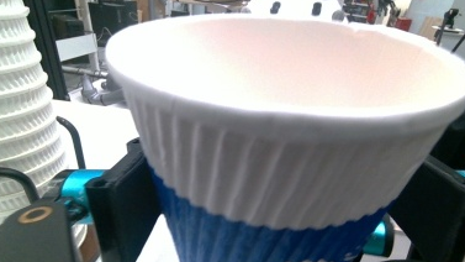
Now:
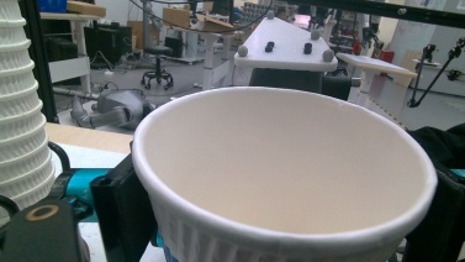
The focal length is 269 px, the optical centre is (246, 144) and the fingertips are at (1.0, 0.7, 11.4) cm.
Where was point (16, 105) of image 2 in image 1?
[20, 78]
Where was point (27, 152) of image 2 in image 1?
[36, 126]
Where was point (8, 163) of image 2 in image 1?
[17, 138]
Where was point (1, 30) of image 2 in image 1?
out of view
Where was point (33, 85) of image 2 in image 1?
[37, 57]
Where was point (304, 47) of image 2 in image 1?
[312, 7]
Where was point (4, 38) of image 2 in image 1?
[0, 5]
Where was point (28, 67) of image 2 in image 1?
[29, 37]
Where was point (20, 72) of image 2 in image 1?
[20, 42]
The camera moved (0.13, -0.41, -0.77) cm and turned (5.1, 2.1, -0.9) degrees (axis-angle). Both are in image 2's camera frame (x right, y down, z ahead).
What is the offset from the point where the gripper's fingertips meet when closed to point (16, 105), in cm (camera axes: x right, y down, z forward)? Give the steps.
Same point in image 1: (20, 78)
Lens distortion: small
Corrected for the turn = (20, 78) rotated by (-5.1, -2.1, 0.9) degrees = (8, 98)
Shift in x = 8 - 16 = -8 px, too small to triangulate
Estimated depth ≈ 17.8 cm
Right of the camera ≈ -15.4 cm
Down from the camera ≈ -2.6 cm
From the fingertips = (right, down, depth) - fingertips = (-15.4, -2.6, 17.8) - (1.0, 0.7, 11.4) = (-16.4, -3.3, 6.4) cm
Is that point where the fingertips would close? no
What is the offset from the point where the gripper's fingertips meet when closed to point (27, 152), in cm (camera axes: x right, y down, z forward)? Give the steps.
Same point in image 1: (36, 126)
Lens distortion: small
Corrected for the turn = (36, 126) rotated by (-5.1, -2.1, 0.9) degrees = (20, 146)
Shift in x = 20 - 27 = -7 px, too small to triangulate
Estimated depth ≈ 19.2 cm
Right of the camera ≈ -15.8 cm
Down from the camera ≈ 0.6 cm
From the fingertips = (right, down, depth) - fingertips = (-15.8, 0.6, 19.2) - (1.0, 0.7, 11.4) = (-16.8, -0.1, 7.8) cm
Is that point where the fingertips would close? no
